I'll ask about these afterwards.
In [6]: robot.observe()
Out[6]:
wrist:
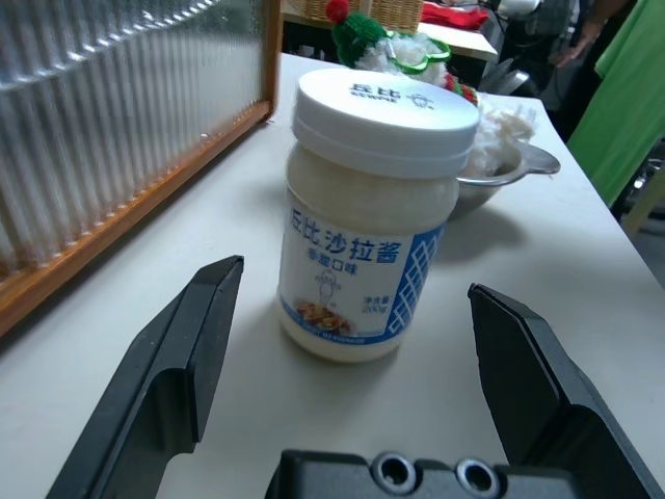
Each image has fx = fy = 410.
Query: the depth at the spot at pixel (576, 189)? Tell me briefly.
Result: 36.9 cm from the camera.
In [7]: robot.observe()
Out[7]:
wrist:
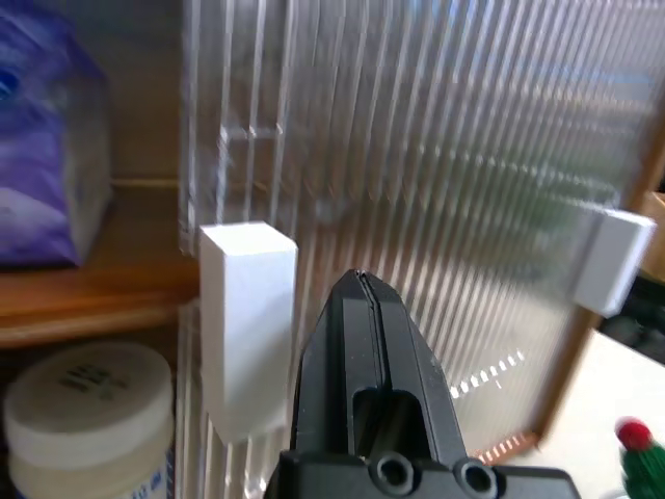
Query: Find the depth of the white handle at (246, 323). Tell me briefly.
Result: Depth: 8.7 cm.
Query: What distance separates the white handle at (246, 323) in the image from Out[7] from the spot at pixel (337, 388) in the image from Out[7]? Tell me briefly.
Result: roughly 2.7 cm
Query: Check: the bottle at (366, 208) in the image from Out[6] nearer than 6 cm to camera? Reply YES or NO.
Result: NO
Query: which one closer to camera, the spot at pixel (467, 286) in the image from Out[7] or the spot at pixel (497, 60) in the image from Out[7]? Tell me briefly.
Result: It's the spot at pixel (497, 60) in the image from Out[7].
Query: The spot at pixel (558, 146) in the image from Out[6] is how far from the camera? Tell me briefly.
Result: It's about 46.6 cm away.
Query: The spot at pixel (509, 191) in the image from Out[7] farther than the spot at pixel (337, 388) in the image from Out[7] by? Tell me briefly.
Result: 11.5 cm.
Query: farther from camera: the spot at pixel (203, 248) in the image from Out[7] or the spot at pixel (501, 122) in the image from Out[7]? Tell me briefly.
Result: The spot at pixel (501, 122) in the image from Out[7], I'd say.
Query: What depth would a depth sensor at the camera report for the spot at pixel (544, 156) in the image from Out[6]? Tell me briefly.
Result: Close to 30.0 cm.
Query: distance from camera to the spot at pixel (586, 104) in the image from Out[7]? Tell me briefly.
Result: 19.0 cm from the camera.
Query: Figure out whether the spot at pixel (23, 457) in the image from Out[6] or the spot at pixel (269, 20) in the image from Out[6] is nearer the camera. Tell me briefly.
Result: Pretty sure it's the spot at pixel (23, 457) in the image from Out[6].
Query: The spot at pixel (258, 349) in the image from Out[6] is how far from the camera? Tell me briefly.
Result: 18.8 cm or so.
